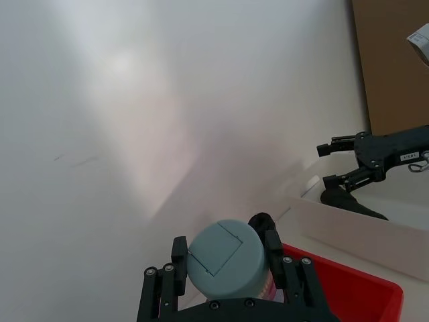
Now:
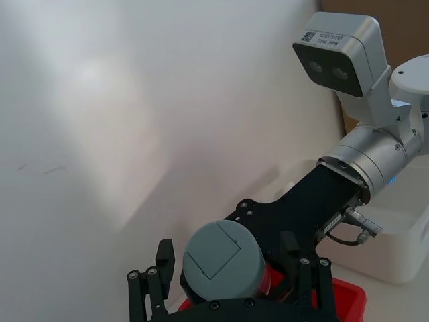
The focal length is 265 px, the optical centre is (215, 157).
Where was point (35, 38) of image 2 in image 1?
[71, 30]
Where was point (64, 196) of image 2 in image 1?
[96, 186]
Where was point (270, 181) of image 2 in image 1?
[293, 175]
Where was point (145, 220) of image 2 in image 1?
[173, 212]
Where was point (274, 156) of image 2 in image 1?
[298, 150]
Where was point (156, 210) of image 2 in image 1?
[183, 202]
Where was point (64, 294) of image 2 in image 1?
[96, 282]
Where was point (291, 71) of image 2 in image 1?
[316, 63]
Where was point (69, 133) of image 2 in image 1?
[101, 124]
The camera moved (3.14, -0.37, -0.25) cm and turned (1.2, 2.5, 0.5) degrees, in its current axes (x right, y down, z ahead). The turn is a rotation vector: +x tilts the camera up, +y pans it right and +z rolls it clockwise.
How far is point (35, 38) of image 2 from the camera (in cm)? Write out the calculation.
Match in image 1: (71, 30)
Lens distortion: small
Corrected for the turn = (71, 30) rotated by (-1.2, -2.5, -0.5) degrees = (56, 35)
Disparity in x = 56 − 35 = 21 px
Pixels from centre = 56 − 215 = -159 px
Depth = (focal length × move right − pixels from centre × move ahead) ÷ disparity = (265 × 3.14 − (-159) × (-0.25)) ÷ 21 = (832.1 − 39.75) ÷ 21 = 792.35 ÷ 21 = 37.7 cm
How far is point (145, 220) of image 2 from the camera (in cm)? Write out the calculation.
Match in image 1: (173, 212)
Lens distortion: small
Corrected for the turn = (173, 212) rotated by (-1.2, -2.5, -0.5) degrees = (161, 219)
Disparity in x = 161 − 145 = 16 px
Pixels from centre = 161 − 215 = -54 px
Depth = (focal length × move right − pixels from centre × move ahead) ÷ disparity = (265 × 3.14 − (-54) × (-0.25)) ÷ 16 = (832.1 − 13.5) ÷ 16 = 818.6 ÷ 16 = 51.2 cm
